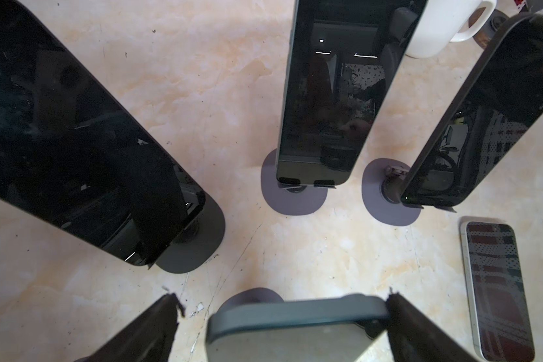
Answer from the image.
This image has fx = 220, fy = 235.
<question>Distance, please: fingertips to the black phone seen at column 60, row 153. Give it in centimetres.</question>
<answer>The gap between the jaw tips and the black phone seen at column 60, row 153 is about 13.7 centimetres.</answer>
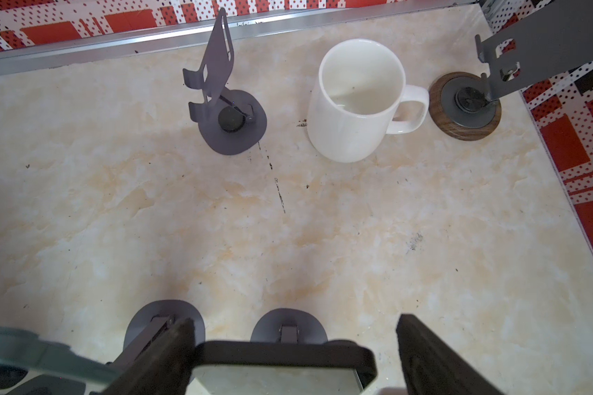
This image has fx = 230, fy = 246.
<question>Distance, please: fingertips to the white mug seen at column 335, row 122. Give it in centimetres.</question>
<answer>The gap between the jaw tips and the white mug seen at column 335, row 122 is about 17.8 centimetres.</answer>
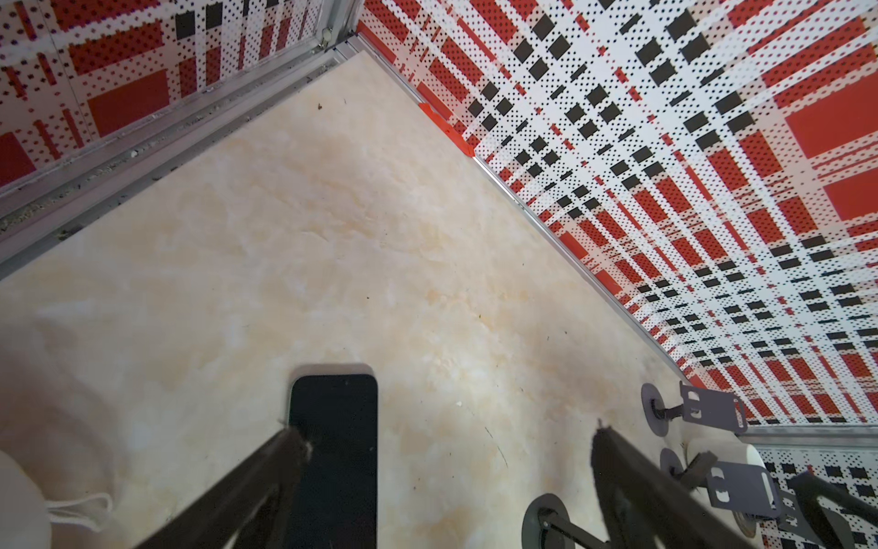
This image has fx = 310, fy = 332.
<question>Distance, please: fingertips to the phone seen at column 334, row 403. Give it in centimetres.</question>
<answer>The gap between the jaw tips and the phone seen at column 334, row 403 is about 18.8 centimetres.</answer>
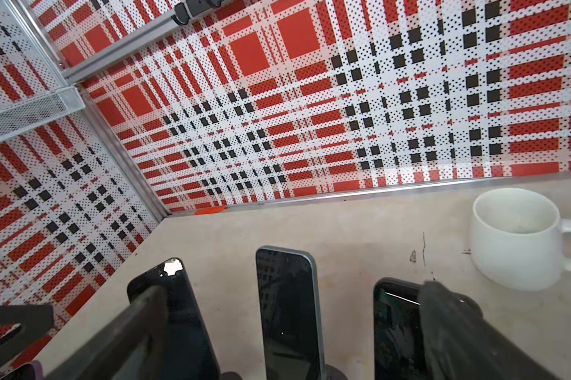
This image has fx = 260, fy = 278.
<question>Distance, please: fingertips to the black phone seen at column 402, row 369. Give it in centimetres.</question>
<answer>The gap between the jaw tips and the black phone seen at column 402, row 369 is about 16.0 centimetres.</answer>
